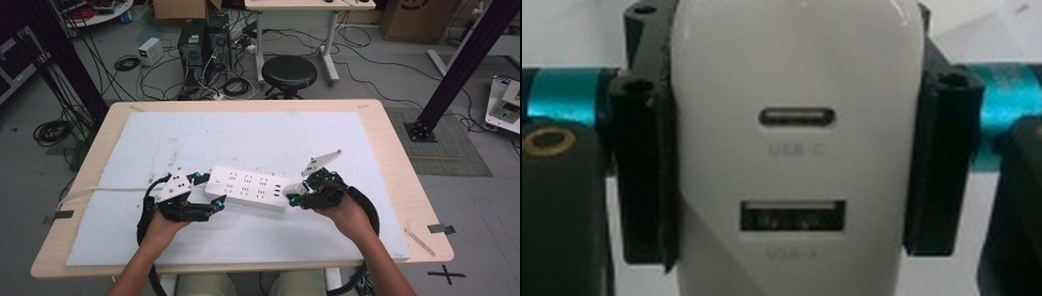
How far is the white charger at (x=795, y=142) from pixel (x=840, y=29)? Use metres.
0.017 meters
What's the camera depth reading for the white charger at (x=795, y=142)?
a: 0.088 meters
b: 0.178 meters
a
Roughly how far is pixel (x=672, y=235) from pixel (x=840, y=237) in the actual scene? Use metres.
0.026 meters
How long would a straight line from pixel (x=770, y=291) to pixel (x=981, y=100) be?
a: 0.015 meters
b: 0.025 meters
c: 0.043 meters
c
